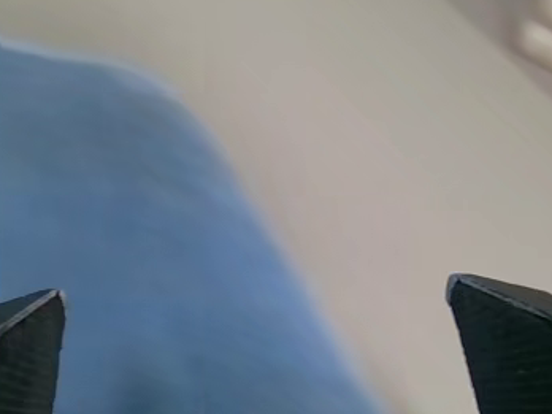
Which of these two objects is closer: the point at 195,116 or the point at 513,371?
the point at 513,371

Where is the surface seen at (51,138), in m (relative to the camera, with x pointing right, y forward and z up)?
(-0.077, 0.211, 0.024)

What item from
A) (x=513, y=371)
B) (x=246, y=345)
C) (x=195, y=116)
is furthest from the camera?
(x=195, y=116)

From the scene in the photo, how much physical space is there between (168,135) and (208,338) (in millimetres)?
95

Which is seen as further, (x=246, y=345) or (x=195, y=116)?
(x=195, y=116)

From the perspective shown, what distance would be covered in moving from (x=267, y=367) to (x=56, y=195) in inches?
3.35

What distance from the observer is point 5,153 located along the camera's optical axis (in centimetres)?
19.8

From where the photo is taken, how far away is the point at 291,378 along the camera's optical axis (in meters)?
0.18

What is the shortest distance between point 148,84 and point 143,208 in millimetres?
80

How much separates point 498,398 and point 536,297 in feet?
0.05

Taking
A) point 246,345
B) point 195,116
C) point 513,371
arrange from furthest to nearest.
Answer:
1. point 195,116
2. point 246,345
3. point 513,371

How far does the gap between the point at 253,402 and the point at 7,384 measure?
0.336 ft

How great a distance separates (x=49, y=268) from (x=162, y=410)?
0.175ft

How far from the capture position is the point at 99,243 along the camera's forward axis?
18.5 centimetres

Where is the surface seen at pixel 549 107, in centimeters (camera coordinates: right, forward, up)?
(18.7, 46.5, 6.7)

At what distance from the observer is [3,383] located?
0.227 feet

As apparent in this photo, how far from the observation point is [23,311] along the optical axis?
0.08 meters

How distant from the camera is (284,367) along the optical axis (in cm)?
17.9

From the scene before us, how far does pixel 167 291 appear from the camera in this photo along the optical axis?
18.3 cm

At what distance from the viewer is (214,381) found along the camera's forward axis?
0.17m

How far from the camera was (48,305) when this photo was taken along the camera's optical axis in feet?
0.29

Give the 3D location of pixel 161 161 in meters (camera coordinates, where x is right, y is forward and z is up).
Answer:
(-0.042, 0.226, 0.017)
